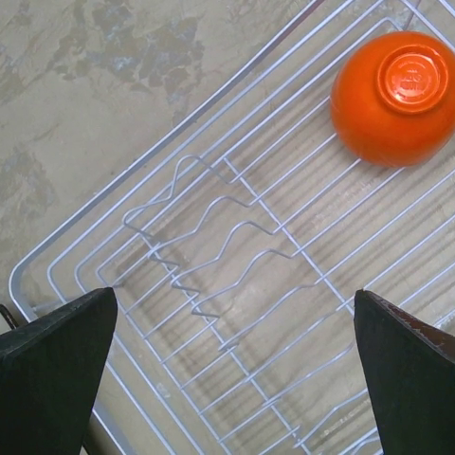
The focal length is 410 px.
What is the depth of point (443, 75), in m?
0.29
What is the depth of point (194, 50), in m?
0.41
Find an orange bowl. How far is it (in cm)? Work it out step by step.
Location: (397, 103)
Endpoints: (354, 54), (444, 144)
Size in the image = √((444 − 354)² + (144 − 54)²) = 127 px
True size ≈ 10.0 cm
Distance from the camera = focal length × true size / size in the image = 410 × 10.0 / 127 = 32.3 cm
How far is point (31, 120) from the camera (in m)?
0.45
